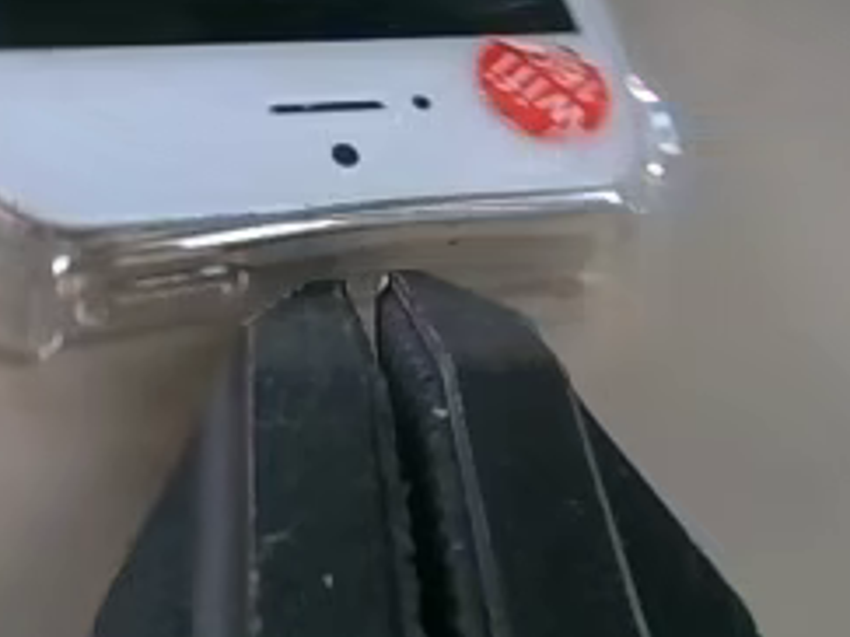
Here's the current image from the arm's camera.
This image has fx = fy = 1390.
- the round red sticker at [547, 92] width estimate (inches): 0.4
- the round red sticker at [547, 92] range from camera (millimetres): 114
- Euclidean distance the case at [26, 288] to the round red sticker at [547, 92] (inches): 1.8
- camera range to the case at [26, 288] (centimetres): 9.8
